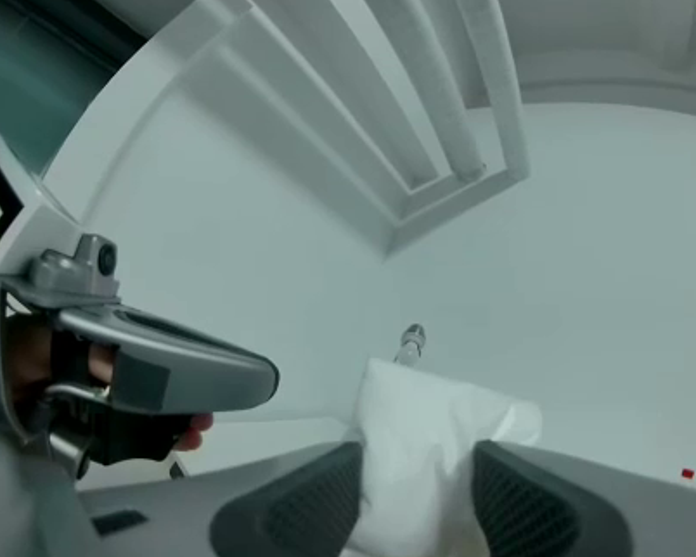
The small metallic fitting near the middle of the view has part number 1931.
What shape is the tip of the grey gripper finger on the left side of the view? Rounded and tapered
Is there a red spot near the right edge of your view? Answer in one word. Yes
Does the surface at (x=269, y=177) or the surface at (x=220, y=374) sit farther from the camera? the surface at (x=269, y=177)
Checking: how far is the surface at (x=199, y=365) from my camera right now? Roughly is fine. 106 mm
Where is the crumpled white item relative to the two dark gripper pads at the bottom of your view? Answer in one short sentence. The crumpled white item is between the two dark gripper pads.
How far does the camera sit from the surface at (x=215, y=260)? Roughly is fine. 669 mm
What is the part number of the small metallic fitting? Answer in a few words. Part number 1931
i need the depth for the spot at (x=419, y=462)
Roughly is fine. 91 mm
